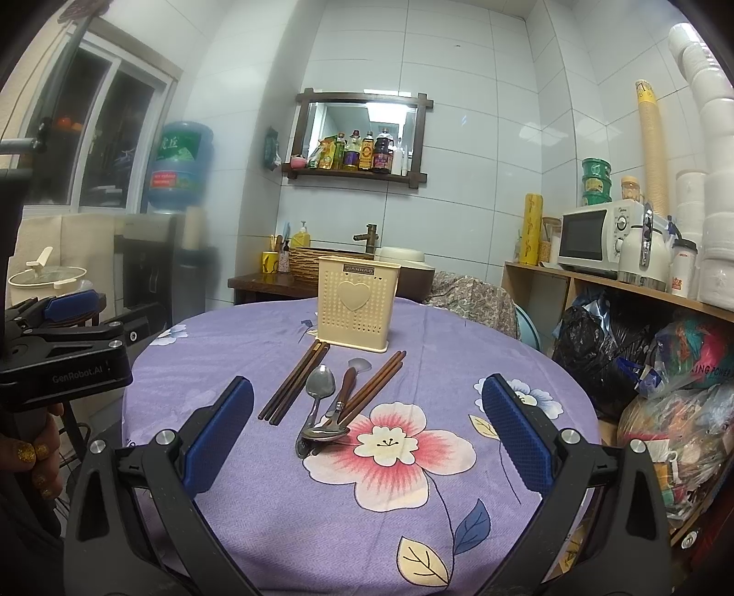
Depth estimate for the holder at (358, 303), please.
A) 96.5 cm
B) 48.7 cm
B) 48.7 cm
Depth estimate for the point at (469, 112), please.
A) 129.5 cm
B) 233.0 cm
A) 129.5 cm
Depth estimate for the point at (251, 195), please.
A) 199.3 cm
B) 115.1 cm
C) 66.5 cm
B) 115.1 cm
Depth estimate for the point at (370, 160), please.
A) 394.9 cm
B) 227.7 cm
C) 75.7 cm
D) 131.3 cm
D) 131.3 cm
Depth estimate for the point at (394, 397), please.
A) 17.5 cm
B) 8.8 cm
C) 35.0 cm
C) 35.0 cm
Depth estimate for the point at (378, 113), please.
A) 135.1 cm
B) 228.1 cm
A) 135.1 cm
